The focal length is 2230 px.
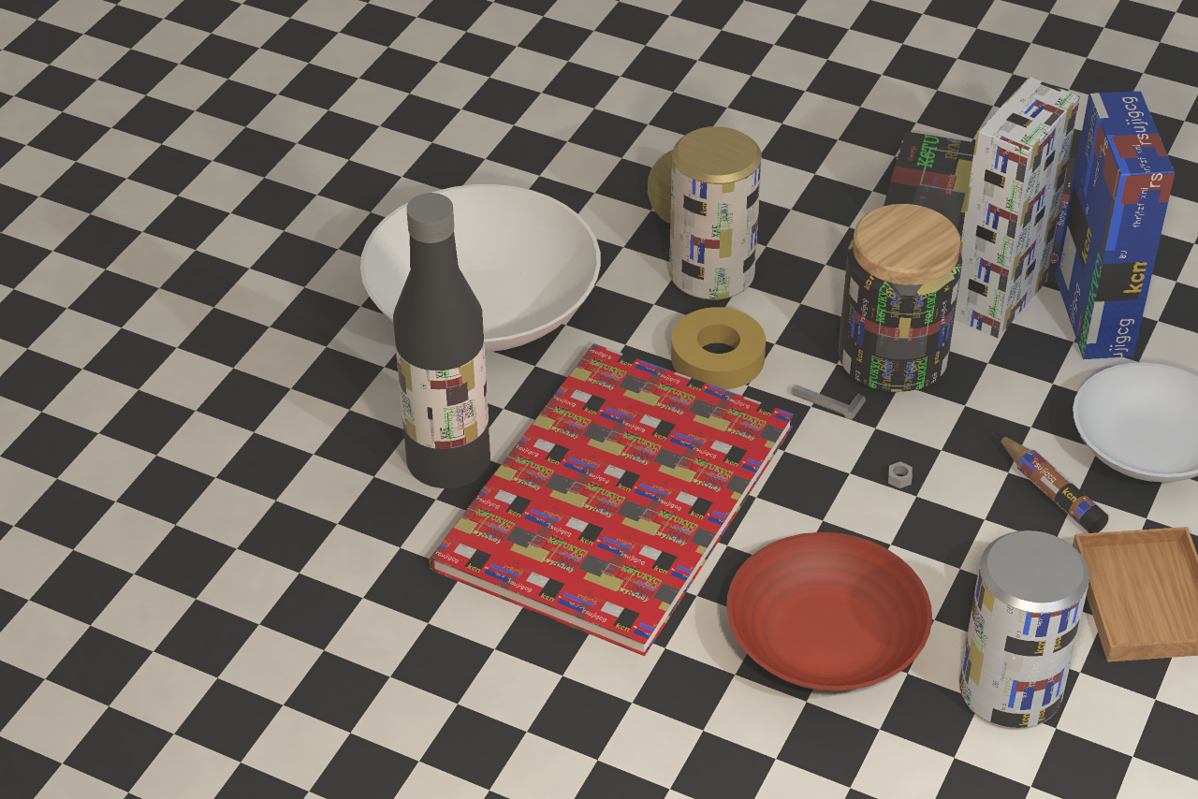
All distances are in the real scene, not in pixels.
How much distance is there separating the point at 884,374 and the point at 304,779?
1.702 ft

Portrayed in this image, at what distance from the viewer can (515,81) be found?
6.268 feet

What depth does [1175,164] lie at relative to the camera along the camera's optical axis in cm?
182.6

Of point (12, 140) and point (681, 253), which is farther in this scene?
point (12, 140)

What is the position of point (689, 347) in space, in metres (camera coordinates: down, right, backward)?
(-0.038, 0.067, -1.645)

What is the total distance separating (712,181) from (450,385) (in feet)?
0.874

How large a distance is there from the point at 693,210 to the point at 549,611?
34.1cm

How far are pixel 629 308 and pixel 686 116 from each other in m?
0.244

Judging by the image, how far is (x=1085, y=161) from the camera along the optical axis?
1.624 m

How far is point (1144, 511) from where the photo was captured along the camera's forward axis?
5.094 feet

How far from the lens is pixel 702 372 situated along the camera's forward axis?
163.1cm

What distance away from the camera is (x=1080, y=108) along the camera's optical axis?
1881 mm

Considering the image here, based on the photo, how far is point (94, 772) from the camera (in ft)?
4.589

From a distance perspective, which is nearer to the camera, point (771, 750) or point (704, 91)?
point (771, 750)

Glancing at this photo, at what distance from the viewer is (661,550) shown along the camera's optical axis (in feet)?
4.957

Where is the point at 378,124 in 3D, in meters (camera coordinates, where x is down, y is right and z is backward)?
(-0.230, -0.184, -1.868)

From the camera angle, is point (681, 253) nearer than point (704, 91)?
Yes
